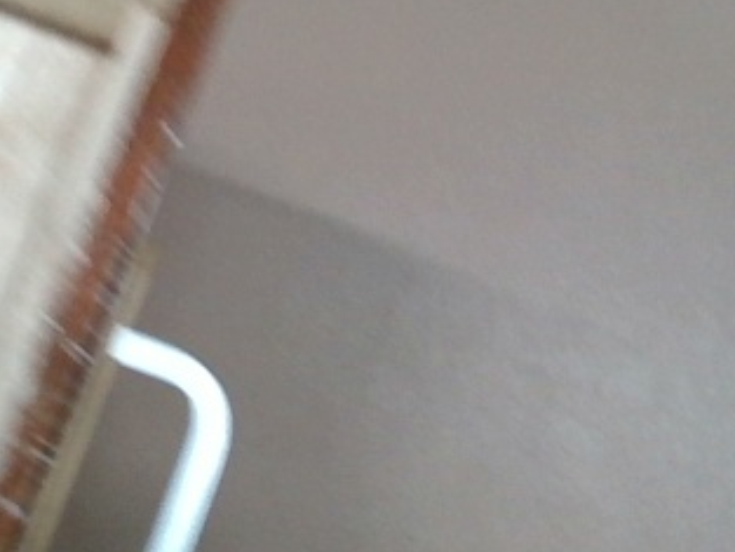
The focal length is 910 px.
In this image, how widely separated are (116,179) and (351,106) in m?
0.208

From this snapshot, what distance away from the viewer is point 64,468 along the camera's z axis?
33.0 centimetres

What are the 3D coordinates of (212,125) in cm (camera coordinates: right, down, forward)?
(-6.1, -5.9, 35.4)

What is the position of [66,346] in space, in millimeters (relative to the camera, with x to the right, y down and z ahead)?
(-54, 13, 161)

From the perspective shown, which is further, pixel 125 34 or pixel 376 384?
pixel 376 384

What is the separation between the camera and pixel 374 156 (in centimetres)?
36.5

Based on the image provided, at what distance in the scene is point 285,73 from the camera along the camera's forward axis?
14.24 inches

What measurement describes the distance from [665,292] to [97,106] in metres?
0.253

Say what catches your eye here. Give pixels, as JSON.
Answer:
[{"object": "white handle", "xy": [184, 510]}]

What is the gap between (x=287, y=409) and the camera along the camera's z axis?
1.142 feet

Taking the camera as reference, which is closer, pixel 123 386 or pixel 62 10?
pixel 62 10

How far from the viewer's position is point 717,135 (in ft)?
1.291

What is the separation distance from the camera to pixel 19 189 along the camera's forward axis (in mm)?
225

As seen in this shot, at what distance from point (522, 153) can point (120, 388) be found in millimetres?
185

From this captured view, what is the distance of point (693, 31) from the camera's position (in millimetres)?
397

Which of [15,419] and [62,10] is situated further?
[62,10]

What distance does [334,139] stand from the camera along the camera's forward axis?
0.363 m

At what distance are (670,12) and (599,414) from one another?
0.569ft
